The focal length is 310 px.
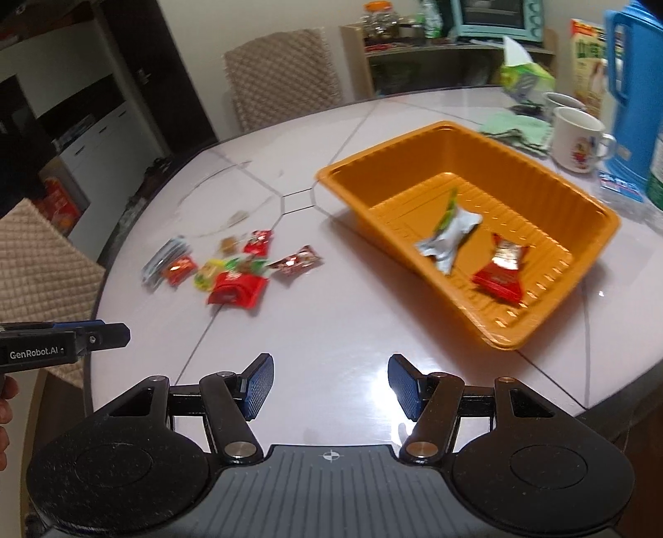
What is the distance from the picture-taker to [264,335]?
30.2cm

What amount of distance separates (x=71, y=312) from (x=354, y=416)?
102.1 centimetres

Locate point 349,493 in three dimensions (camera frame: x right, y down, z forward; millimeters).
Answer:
(3, 36, 45)

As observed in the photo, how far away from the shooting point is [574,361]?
205 millimetres

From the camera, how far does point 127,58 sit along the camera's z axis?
1.929m

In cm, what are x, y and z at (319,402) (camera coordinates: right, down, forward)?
(-0.9, 9.8, 24.8)

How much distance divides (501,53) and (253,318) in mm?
1340

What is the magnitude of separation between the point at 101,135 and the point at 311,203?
8.683ft

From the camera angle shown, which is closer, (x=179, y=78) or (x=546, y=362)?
(x=546, y=362)

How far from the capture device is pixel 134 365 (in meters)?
0.316

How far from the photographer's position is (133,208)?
2.166 m

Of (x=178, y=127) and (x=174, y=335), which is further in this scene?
(x=178, y=127)

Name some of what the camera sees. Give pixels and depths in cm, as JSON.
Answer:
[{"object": "orange tray", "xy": [552, 290], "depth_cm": 18.3}]

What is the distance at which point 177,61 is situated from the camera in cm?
208.1

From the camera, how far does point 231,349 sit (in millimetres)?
300

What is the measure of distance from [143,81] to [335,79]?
8.150 ft

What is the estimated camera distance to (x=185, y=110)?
2483 mm

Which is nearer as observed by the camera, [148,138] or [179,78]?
[179,78]
